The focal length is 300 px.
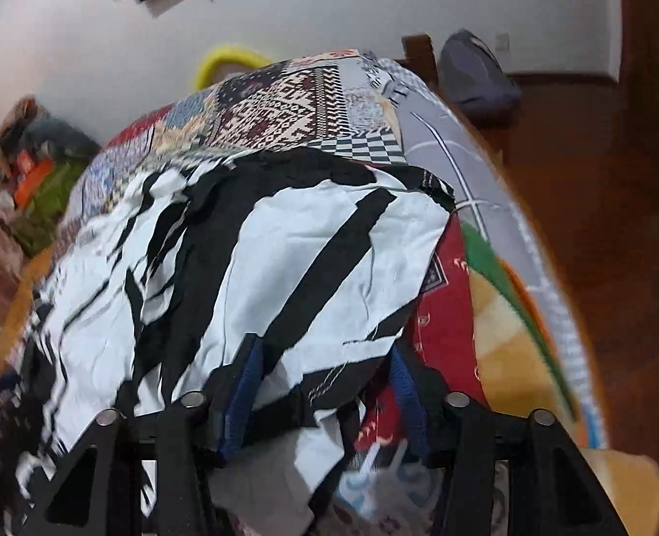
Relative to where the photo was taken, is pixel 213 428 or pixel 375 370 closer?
pixel 213 428

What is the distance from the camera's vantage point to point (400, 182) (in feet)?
0.459

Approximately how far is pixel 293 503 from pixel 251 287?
0.089m

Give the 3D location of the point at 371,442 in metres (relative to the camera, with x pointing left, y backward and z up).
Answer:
(-0.015, -0.089, -0.059)

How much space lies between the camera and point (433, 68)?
0.589 m

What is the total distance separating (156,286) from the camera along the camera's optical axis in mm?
163

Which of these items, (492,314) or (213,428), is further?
(492,314)

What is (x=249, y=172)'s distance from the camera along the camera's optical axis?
0.176 meters

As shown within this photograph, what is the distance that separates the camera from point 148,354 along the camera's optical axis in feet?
0.447

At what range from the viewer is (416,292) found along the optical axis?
108 millimetres

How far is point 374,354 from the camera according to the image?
102 millimetres

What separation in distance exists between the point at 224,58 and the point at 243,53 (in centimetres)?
9.1

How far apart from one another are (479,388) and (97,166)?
2.617 ft

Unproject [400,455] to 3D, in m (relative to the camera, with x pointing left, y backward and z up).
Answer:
(-0.024, -0.084, -0.062)

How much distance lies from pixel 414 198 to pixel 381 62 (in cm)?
52.6

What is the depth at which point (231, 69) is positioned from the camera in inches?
41.96

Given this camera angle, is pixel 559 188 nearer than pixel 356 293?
No

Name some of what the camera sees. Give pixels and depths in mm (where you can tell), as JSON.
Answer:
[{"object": "colourful blanket", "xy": [501, 336], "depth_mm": 108}, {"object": "grey backpack", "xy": [477, 73], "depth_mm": 864}, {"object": "wooden floor", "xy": [599, 189]}]
